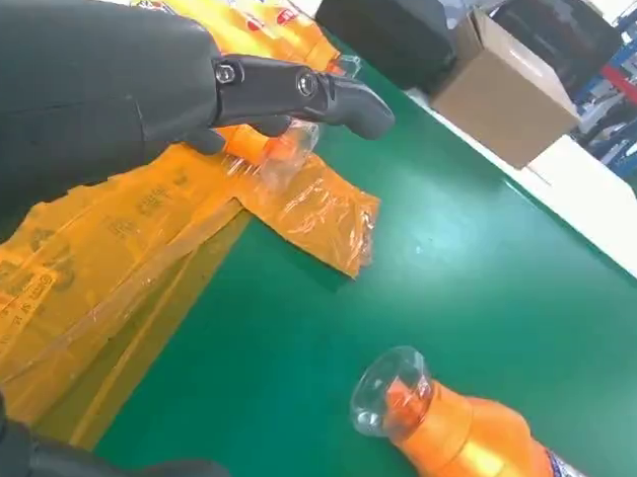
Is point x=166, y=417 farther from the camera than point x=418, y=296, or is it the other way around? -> Point x=418, y=296.
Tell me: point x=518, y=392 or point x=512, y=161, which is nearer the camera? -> Point x=518, y=392.
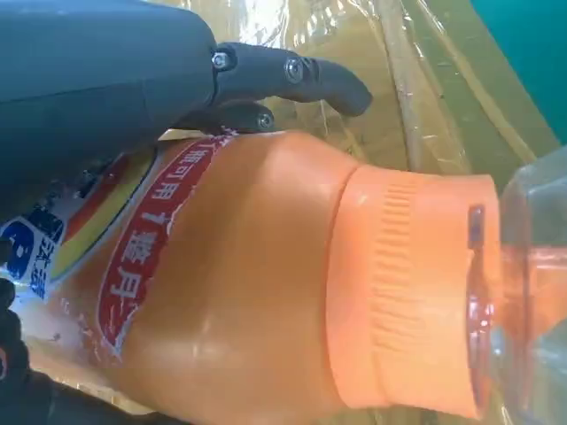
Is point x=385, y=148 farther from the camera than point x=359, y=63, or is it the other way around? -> Point x=359, y=63.
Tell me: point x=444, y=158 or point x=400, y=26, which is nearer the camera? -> Point x=444, y=158.
